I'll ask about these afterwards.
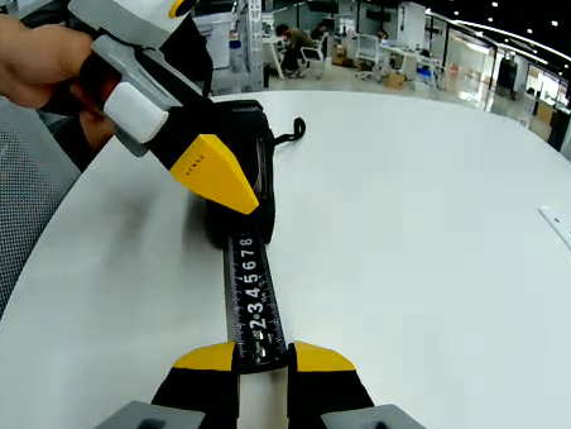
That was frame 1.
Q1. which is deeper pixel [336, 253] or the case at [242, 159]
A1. pixel [336, 253]

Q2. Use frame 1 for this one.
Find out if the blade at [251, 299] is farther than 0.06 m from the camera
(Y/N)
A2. Y.

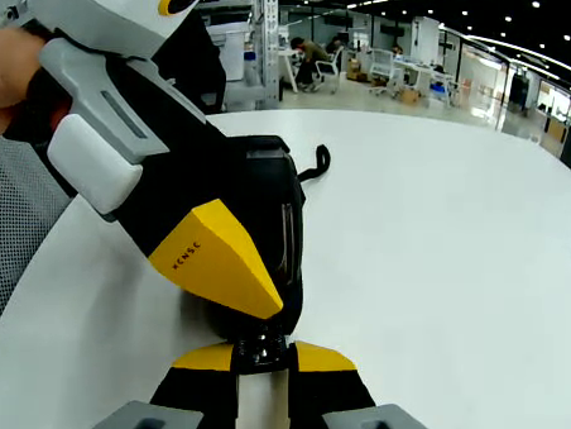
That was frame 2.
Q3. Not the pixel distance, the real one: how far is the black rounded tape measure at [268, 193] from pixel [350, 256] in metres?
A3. 0.101

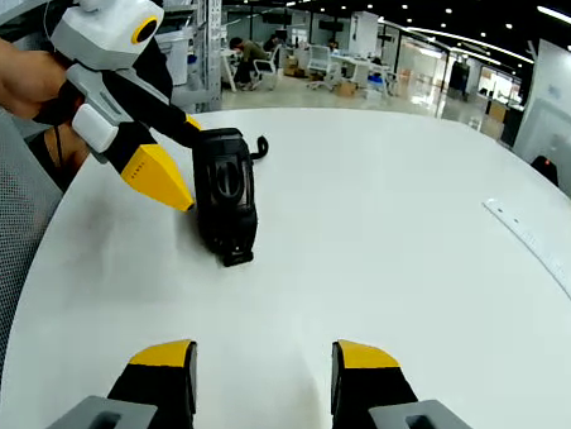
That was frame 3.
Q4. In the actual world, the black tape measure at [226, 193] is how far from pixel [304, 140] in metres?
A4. 0.270

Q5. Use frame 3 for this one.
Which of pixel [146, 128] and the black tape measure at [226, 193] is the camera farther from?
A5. black tape measure at [226, 193]

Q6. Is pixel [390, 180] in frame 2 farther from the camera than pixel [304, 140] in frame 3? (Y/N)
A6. N.

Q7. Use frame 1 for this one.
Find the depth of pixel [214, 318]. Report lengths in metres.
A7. 0.138

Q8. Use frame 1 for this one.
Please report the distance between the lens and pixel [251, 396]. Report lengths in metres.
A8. 0.105

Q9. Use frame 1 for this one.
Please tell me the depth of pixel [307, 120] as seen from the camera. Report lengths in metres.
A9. 0.374

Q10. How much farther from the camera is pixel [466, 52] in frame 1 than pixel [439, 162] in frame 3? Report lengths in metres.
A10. 3.094

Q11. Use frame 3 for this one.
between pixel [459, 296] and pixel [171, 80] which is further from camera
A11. pixel [171, 80]

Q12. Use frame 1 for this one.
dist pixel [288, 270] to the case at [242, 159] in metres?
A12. 0.074

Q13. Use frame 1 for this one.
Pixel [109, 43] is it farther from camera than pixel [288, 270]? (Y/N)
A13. N.

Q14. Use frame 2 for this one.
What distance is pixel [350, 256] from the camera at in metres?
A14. 0.181

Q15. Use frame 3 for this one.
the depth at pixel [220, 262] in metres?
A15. 0.203

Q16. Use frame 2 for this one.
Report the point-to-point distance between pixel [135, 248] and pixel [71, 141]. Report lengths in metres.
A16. 0.139

